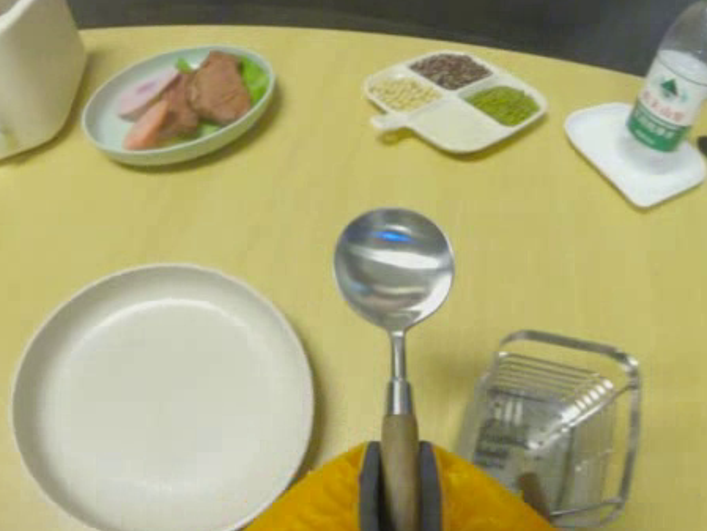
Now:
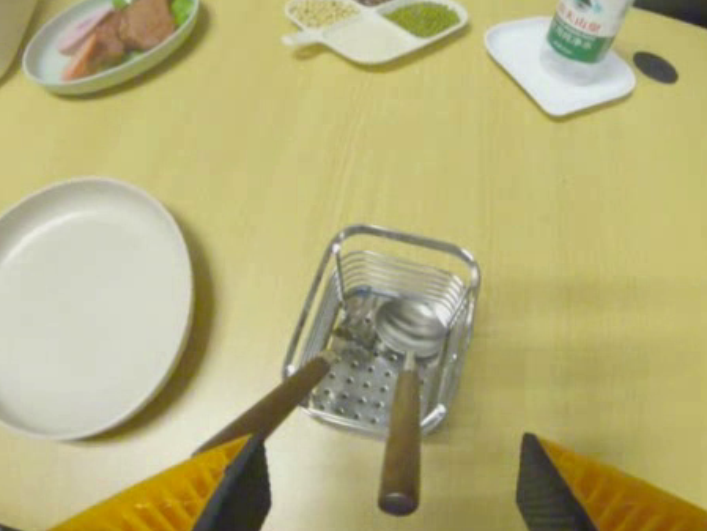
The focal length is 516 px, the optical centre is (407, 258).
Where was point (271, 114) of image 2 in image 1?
[365, 201]
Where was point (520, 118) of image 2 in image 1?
[608, 210]
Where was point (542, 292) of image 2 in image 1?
[646, 382]
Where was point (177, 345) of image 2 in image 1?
[299, 454]
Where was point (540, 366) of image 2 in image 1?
[648, 453]
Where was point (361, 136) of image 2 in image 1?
[460, 228]
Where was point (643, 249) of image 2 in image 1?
out of view
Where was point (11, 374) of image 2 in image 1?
[87, 470]
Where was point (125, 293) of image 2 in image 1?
[224, 391]
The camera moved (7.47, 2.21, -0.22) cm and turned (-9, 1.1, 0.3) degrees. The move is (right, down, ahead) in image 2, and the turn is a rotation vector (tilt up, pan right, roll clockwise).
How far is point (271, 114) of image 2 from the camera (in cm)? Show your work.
Same point in image 1: (365, 201)
Lens distortion: too large to triangulate
Estimated depth ≈ 43.0 cm
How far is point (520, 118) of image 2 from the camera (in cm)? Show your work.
Same point in image 1: (608, 210)
Lens distortion: too large to triangulate
Estimated depth ≈ 44.0 cm
